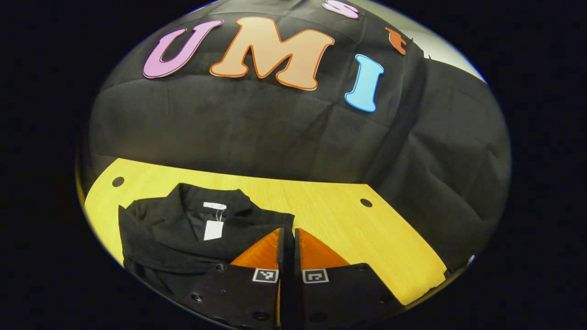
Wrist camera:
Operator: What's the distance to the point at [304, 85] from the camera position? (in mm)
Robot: I'd estimate 384 mm.
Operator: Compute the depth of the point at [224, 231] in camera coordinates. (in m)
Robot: That's 0.232 m.
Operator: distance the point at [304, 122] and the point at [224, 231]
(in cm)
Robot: Just about 41.3 cm.
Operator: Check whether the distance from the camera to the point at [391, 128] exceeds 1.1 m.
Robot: Nope.
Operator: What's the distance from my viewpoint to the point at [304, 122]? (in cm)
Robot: Roughly 45.1 cm.
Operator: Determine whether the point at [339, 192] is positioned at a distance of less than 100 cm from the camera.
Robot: Yep.
